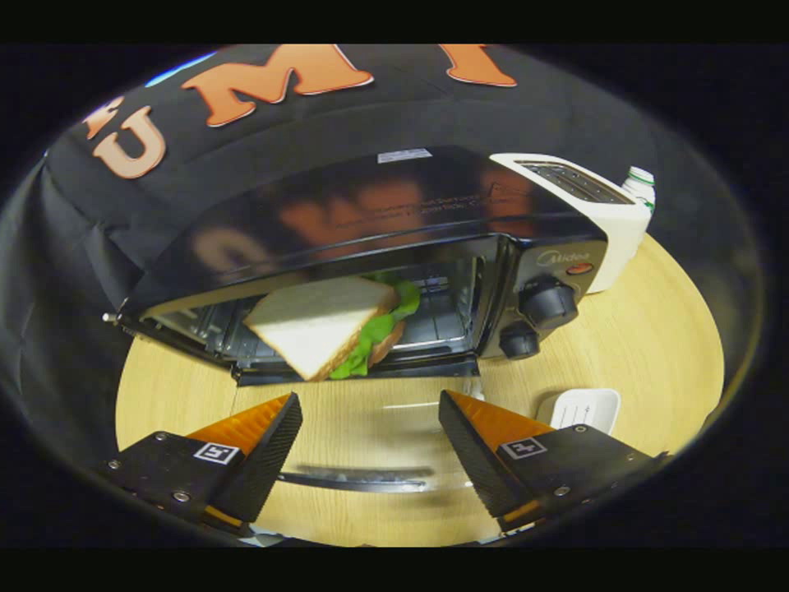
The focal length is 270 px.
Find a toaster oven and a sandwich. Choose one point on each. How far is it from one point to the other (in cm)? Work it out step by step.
Toaster oven: pixel (432, 215), depth ≈ 13.2 cm
Sandwich: pixel (330, 321), depth ≈ 23.1 cm
Offset in the image plane ≈ 9.7 cm
Depth offset = 23.1 - 13.2 = 9.9 cm
Distance = sqrt(offset in the image plane^2 + depth offset^2) = sqrt(9.7^2 + 9.9^2) = 13.9 cm
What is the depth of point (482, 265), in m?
0.128
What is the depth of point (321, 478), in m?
0.229
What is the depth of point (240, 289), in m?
0.147
